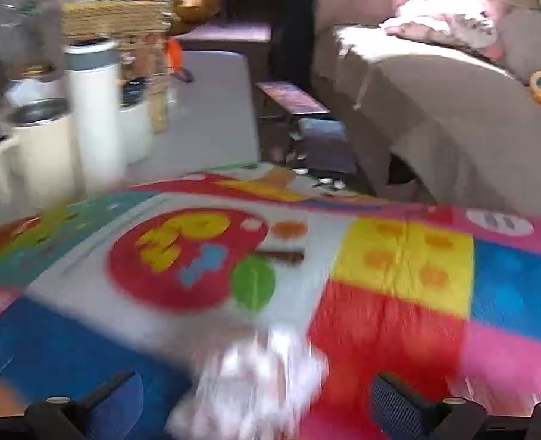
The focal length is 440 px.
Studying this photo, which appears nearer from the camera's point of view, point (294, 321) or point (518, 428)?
point (518, 428)

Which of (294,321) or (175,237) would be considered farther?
(175,237)

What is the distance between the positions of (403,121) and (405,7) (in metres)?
0.882

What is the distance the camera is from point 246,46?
2.718m

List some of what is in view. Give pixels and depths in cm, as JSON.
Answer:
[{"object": "grey sofa", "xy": [485, 131], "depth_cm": 89.5}, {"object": "cream jug", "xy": [34, 155], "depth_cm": 50.1}, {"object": "white wad", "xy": [255, 393], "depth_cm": 20.4}]

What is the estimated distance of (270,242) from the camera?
319 millimetres

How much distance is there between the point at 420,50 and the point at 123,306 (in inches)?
53.35

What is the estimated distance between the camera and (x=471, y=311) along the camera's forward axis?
0.269m

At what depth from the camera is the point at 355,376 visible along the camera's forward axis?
0.240 metres

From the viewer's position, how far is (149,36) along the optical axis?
670 millimetres

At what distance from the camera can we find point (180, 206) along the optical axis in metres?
0.387

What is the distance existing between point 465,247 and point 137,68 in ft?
1.748

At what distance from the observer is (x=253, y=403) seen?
20.0cm

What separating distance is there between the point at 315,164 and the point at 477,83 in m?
0.562

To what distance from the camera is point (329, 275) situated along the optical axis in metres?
0.293

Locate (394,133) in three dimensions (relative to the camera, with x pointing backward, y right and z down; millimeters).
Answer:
(-1092, 314, -226)

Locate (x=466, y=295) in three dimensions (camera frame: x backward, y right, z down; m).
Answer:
(-0.278, 0.133, 0.048)

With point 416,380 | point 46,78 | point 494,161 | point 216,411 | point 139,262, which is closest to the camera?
point 216,411
